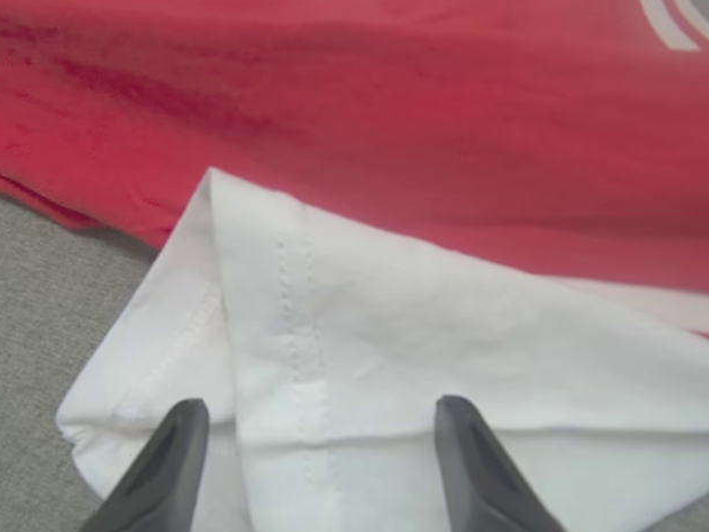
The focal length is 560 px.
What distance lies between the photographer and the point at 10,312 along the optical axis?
170 millimetres

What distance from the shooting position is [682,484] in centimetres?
10.9

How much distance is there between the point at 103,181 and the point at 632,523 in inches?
6.16

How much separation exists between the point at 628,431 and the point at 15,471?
147mm

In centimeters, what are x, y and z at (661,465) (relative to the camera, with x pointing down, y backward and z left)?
(3.9, -11.1, -6.1)

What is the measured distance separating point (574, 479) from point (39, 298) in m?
0.160

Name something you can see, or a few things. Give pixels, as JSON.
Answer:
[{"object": "white sleeve", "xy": [384, 365]}]

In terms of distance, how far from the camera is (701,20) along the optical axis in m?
0.223

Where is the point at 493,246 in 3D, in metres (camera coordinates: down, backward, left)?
(-0.004, -0.134, -0.031)

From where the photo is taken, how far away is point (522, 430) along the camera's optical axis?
11.2cm

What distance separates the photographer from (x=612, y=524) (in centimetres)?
10.7

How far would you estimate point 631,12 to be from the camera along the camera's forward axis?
21.6cm

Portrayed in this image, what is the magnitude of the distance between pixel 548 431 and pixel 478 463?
0.034m

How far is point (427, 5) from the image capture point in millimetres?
222

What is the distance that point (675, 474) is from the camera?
11.0 centimetres
